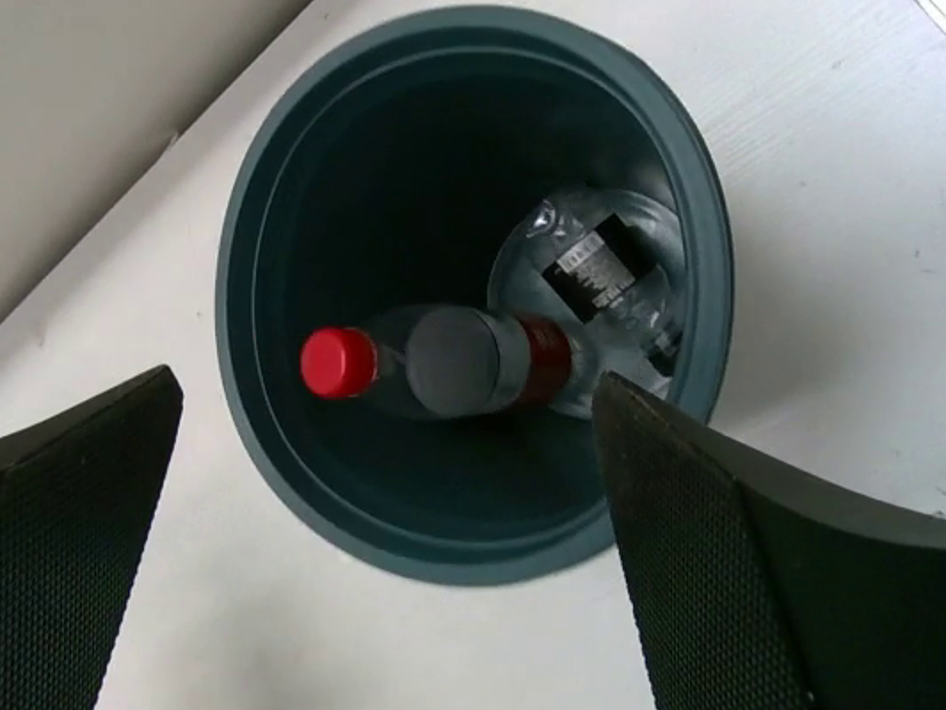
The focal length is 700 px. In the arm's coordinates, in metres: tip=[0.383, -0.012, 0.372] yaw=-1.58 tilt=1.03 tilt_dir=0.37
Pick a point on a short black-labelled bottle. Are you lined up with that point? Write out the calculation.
Short black-labelled bottle: pixel (600, 267)
Spot straight below the gripper: (685, 348)
Gap right in the picture ≈ -0.035 m
Gap up in the picture ≈ 0.049 m
Picture right, in the arm's axes = (cos(yaw), sin(yaw)) = (cos(-1.58), sin(-1.58)) = (-0.009, -1.000)
Picture up, in the arm's axes = (-sin(yaw), cos(yaw)) = (1.000, -0.009)
Move = gap right × picture right + gap up × picture up = -0.035 × (-0.009, -1.000) + 0.049 × (1.000, -0.009) = (0.049, 0.035) m
Target = tip + move = (0.383, -0.012) + (0.049, 0.035) = (0.432, 0.023) m
Distance to move = √(0.049² + 0.035²) = 0.060 m
Lined up (within 0.02 m)? 0.060 ≥ 0.02, so no
